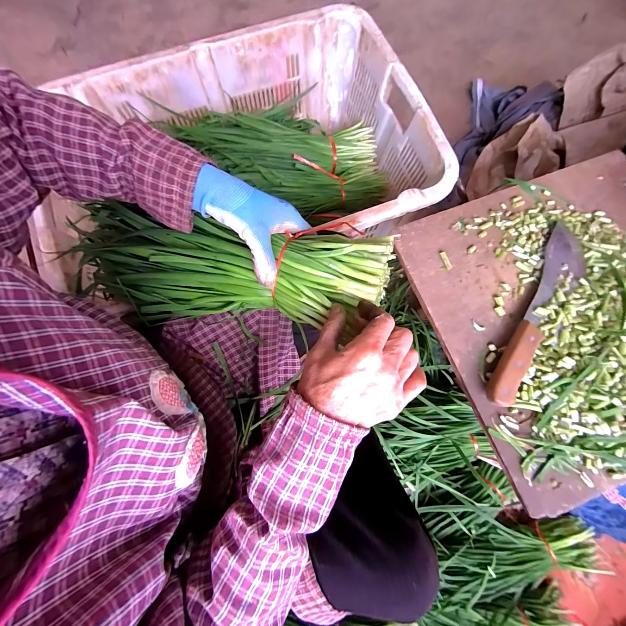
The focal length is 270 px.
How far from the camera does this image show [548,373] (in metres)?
0.353

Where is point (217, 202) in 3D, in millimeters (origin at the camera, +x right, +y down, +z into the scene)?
(-96, -111, 273)

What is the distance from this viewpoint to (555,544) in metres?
0.566

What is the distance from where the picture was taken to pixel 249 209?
0.275 metres

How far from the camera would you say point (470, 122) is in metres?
0.923

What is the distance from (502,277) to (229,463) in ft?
1.521

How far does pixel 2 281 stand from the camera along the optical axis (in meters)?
0.168

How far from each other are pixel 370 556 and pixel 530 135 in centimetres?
89.9

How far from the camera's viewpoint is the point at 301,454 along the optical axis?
199 millimetres

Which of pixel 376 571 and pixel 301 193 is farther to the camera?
pixel 301 193

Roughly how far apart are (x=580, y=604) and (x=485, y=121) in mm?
1289

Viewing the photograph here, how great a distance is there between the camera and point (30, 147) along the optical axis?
0.783 feet

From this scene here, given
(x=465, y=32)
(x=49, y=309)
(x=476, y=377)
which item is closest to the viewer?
(x=49, y=309)

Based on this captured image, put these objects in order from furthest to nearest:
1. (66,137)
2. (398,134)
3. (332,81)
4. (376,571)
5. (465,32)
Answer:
(465,32) → (332,81) → (398,134) → (376,571) → (66,137)

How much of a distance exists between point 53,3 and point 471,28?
4.762 feet

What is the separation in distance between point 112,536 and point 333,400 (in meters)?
0.192

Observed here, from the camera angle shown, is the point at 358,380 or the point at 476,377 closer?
the point at 358,380

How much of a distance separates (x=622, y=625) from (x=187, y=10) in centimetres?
208.3

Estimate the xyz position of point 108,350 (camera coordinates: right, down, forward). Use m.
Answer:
(-0.161, 0.029, 0.213)

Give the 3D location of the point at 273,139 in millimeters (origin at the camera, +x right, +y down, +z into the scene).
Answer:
(-84, -372, 578)

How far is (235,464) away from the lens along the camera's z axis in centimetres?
36.6

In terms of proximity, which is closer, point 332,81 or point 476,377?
point 476,377

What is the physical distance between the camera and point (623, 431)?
33.1 cm
